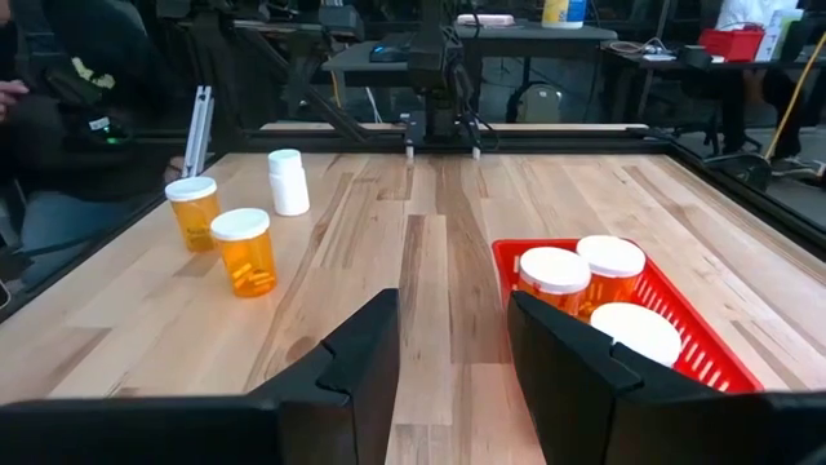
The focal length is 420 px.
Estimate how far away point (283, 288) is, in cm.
37.3
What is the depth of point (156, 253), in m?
0.42
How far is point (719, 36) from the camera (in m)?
2.04
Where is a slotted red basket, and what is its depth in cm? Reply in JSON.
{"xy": [710, 363], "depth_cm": 23.1}
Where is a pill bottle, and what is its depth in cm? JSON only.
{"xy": [241, 225], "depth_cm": 34.1}
